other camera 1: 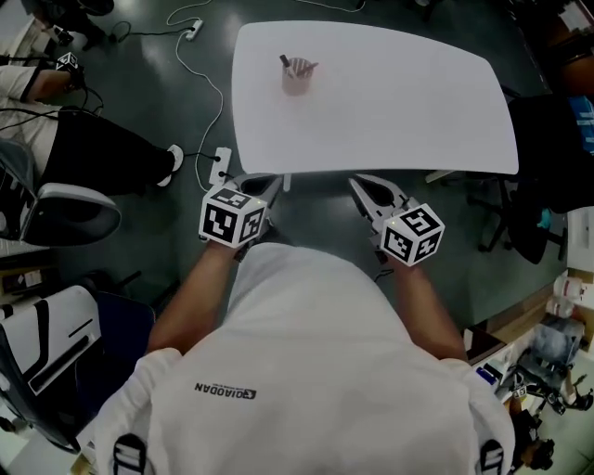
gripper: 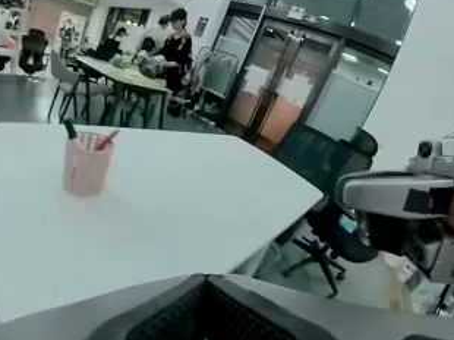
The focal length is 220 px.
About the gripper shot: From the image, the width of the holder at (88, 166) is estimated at 8.0 cm.
